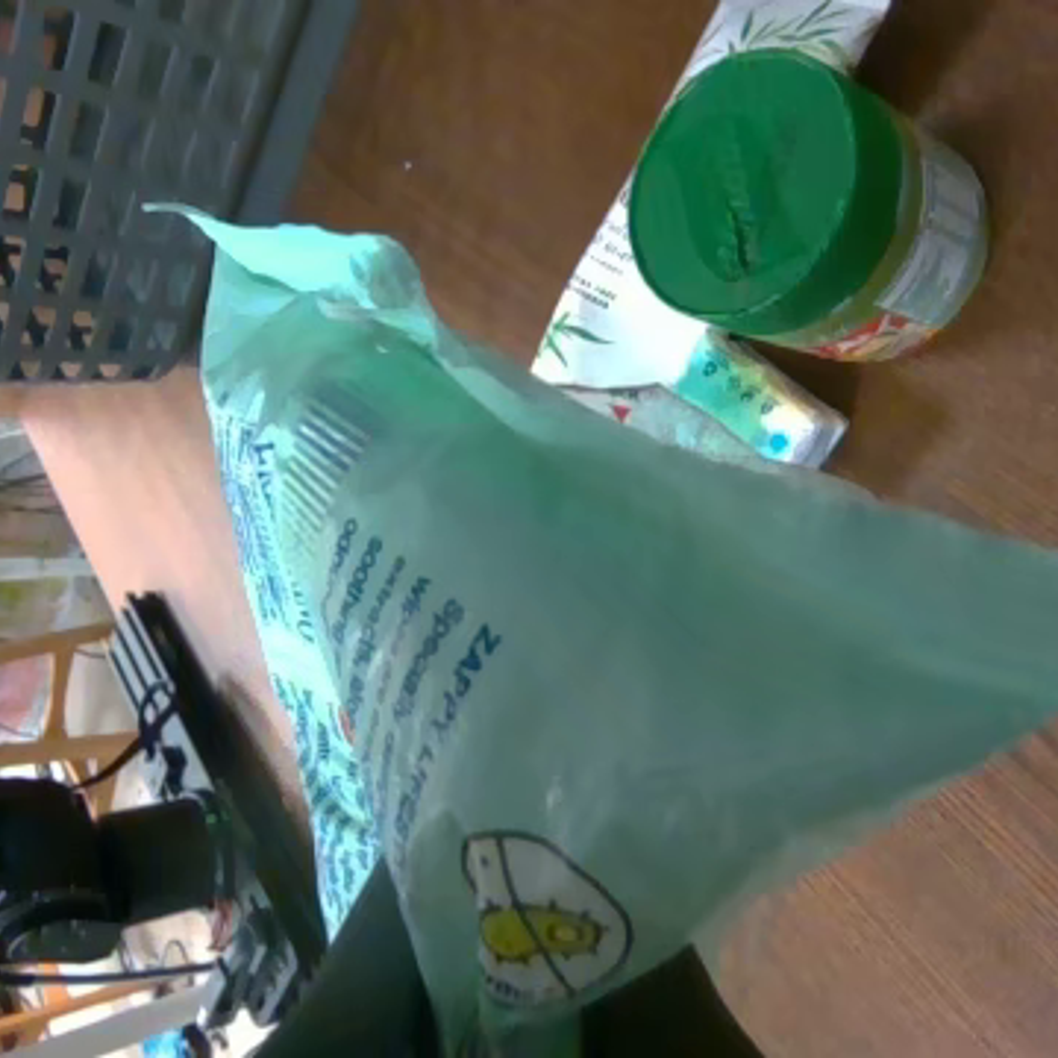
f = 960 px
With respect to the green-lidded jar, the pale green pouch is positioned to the left in the frame.
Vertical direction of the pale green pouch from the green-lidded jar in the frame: down
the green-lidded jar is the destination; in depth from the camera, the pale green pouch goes farther
